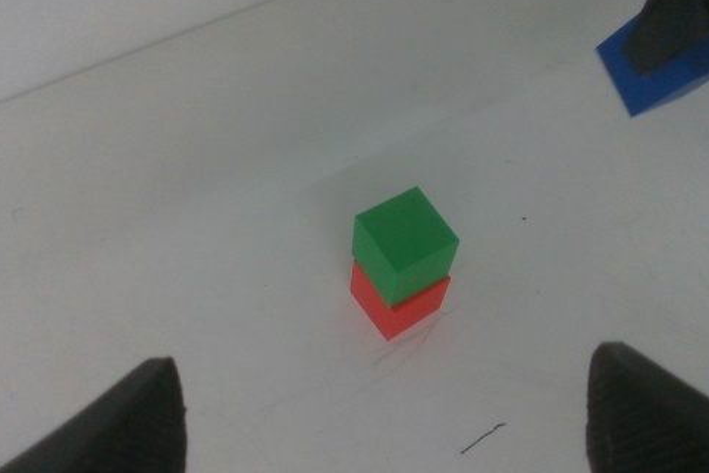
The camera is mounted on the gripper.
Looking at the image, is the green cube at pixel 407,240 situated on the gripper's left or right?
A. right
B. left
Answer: A.
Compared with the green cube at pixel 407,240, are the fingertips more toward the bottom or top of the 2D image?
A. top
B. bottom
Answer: B.
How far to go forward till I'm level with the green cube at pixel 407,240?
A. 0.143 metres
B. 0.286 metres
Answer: B.
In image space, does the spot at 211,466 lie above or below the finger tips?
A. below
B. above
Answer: A.
